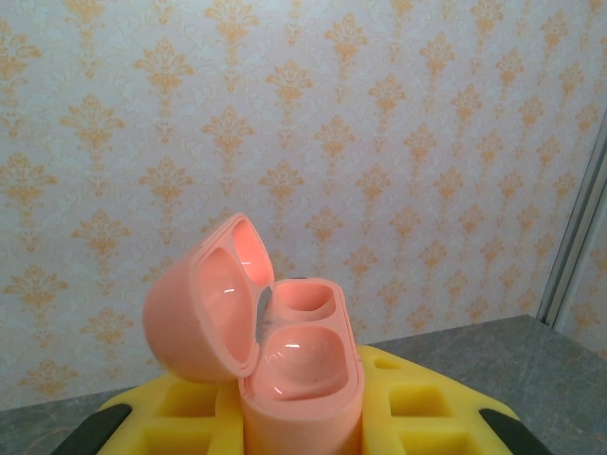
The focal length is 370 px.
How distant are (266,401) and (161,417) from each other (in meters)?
0.019

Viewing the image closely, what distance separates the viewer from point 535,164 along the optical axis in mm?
656

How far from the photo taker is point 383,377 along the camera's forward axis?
0.073 m

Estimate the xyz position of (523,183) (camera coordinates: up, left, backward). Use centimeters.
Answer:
(8.0, -40.0, -66.1)

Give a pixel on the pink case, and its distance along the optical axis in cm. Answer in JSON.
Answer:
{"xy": [285, 354], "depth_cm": 7.5}

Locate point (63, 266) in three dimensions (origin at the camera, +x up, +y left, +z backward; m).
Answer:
(-0.044, 0.270, -0.424)

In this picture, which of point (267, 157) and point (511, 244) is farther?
point (511, 244)

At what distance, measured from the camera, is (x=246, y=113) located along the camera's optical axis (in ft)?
1.458

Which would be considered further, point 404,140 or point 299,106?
point 404,140

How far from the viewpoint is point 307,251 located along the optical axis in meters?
0.540

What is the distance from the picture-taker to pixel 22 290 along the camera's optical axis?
0.417 m

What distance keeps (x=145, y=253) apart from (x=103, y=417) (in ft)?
1.381

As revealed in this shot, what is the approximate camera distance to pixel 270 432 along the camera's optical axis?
6.0 centimetres

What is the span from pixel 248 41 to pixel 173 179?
0.589 feet

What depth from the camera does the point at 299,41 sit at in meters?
0.439

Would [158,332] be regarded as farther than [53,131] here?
No

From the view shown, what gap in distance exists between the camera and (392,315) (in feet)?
2.128

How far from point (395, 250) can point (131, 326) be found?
0.403 m
